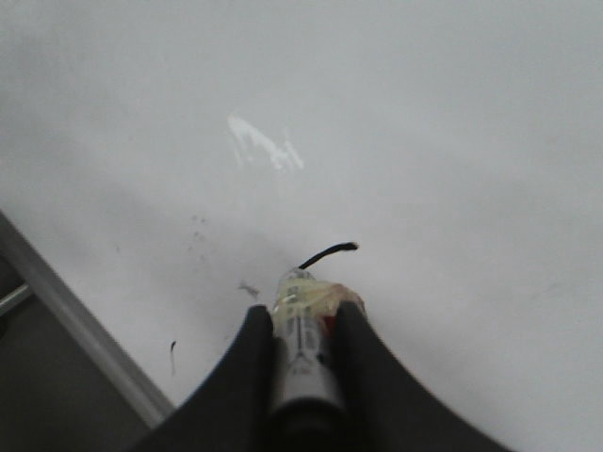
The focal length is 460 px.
Is the surface at (343, 252) or is the surface at (292, 286) the farther one from the camera?
(A) the surface at (343, 252)
(B) the surface at (292, 286)
A
Is the surface at (361, 324) or is the surface at (289, 236) the farther one from the camera?
(A) the surface at (361, 324)
(B) the surface at (289, 236)
B
Is the surface at (126, 143) or is the surface at (395, 274) the farther one from the camera?
(A) the surface at (126, 143)
(B) the surface at (395, 274)
A
Distance from the surface at (361, 324) to the surface at (343, 252)?
(A) 20 millimetres
(B) 90 millimetres
(C) 42 millimetres
B
In this picture, how far from the camera is the surface at (500, 431)?
(A) 164 millimetres
(B) 34 millimetres
(C) 75 millimetres
(D) 16 millimetres
A
